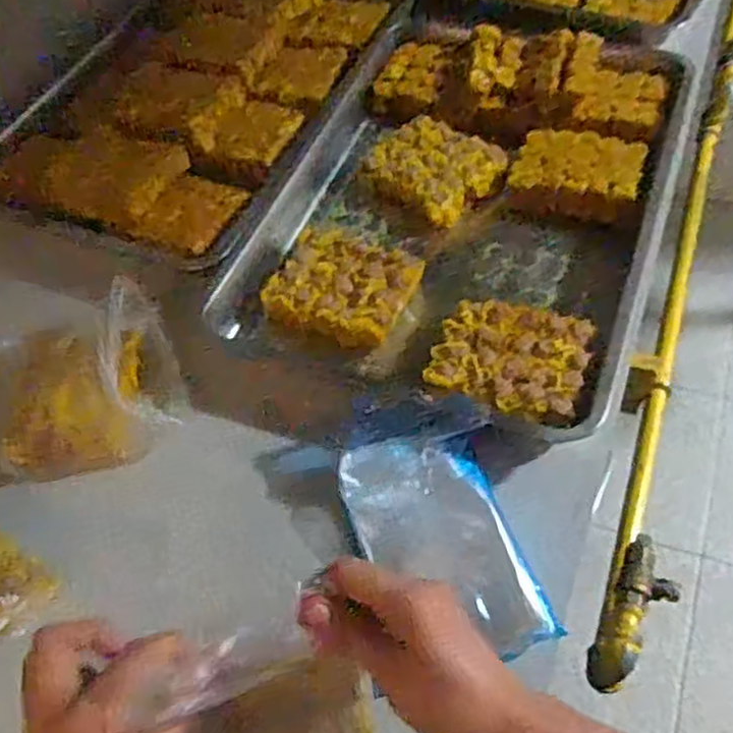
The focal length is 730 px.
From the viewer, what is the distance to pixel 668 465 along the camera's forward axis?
1.959 metres

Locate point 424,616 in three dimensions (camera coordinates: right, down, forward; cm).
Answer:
(3.0, 12.9, 37.2)

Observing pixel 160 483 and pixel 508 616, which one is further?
pixel 160 483

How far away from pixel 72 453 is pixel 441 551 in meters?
0.357

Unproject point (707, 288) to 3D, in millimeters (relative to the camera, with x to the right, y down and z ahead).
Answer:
(1015, -228, 2280)

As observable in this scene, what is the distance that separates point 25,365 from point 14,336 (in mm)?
37

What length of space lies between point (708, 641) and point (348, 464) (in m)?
1.258

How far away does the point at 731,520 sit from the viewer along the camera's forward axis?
1845 mm

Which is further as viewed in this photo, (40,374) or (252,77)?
(252,77)

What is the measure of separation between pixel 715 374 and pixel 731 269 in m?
0.453

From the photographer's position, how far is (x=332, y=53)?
3.364ft

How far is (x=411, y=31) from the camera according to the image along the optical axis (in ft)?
3.366

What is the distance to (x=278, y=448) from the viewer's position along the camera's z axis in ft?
2.163

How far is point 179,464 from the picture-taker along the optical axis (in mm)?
666

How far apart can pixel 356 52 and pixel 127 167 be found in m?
0.363

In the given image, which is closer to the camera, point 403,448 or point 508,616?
point 508,616

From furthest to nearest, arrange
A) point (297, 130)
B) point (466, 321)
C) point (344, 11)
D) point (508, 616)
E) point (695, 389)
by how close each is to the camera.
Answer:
1. point (695, 389)
2. point (344, 11)
3. point (297, 130)
4. point (466, 321)
5. point (508, 616)

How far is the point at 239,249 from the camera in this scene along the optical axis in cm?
78.9

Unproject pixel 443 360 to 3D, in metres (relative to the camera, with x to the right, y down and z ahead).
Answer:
(0.070, -0.004, 0.681)

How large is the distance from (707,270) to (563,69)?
5.129ft

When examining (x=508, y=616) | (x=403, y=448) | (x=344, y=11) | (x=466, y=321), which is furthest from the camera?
(x=344, y=11)

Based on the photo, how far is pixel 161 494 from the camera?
66.1cm

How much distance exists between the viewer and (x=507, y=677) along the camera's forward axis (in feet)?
1.192
